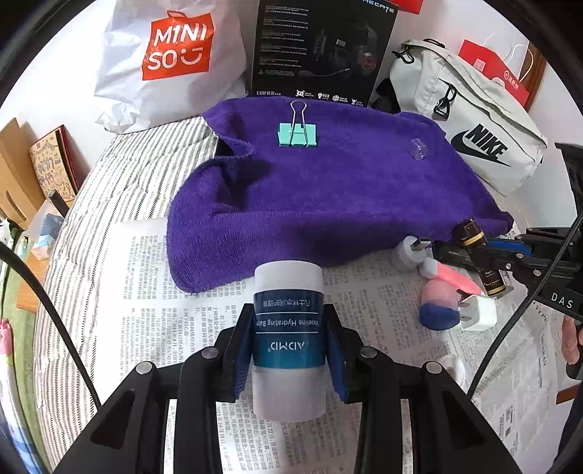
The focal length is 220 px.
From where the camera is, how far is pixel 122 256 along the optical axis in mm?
142

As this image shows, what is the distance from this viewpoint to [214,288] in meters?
0.14

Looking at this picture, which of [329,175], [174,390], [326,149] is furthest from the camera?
[326,149]

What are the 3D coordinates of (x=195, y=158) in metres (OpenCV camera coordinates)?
(-0.101, -0.103, 0.213)

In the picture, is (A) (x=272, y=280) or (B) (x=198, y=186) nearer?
(A) (x=272, y=280)

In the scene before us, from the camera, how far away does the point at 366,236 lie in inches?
5.79

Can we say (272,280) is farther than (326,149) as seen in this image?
No

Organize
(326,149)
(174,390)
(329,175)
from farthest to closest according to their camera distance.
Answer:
(326,149) > (329,175) > (174,390)

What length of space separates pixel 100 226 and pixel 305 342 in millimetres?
209

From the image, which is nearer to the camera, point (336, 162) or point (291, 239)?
point (291, 239)

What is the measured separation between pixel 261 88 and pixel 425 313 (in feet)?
1.22

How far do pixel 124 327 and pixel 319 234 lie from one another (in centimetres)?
14.8

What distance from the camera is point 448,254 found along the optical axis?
0.17m

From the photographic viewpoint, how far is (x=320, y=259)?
0.505ft

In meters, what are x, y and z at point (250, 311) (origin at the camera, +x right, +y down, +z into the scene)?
(-0.018, 0.028, 0.104)

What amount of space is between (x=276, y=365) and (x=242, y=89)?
373 mm

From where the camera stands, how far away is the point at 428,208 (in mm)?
205

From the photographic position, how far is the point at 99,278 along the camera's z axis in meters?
0.13

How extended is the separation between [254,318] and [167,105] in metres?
0.30

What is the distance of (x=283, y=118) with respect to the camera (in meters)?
0.25

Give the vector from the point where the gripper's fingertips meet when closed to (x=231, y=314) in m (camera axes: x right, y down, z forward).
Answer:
(-0.035, 0.004, 0.005)

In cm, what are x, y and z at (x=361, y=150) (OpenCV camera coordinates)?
(9.1, -12.7, 24.4)

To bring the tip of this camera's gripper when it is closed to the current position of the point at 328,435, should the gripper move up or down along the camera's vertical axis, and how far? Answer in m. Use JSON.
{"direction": "down", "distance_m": 0.071}

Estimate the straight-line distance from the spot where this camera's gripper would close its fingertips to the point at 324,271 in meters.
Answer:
0.04

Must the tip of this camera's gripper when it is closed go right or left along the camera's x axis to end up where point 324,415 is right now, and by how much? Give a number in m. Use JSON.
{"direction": "right", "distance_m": 0.021}

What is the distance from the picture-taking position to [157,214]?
0.17 meters

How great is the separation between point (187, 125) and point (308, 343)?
31.0cm
